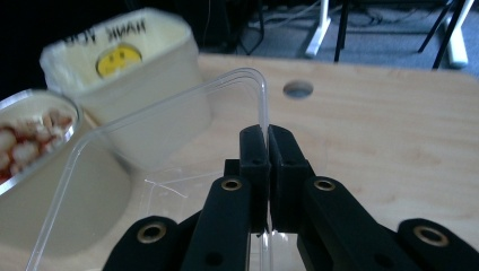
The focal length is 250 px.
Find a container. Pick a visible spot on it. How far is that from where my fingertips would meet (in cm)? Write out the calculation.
Where the fingertips would meet: at (258, 149), depth ≈ 11.2 cm
Container: at (150, 66), depth ≈ 27.0 cm
Forward = object depth - fingertip depth = 27.0 - 11.2 = 15.8 cm
Right of the fingertips ≈ -10.6 cm
Down from the fingertips ≈ -8.3 cm
Distance = sqrt(forward^2 + right^2 + down^2) = sqrt(15.8^2 + (-10.6)^2 + (-8.3)^2) = 20.8 cm
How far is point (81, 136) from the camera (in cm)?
25.0
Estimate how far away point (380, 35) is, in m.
1.57
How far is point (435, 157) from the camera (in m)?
0.28
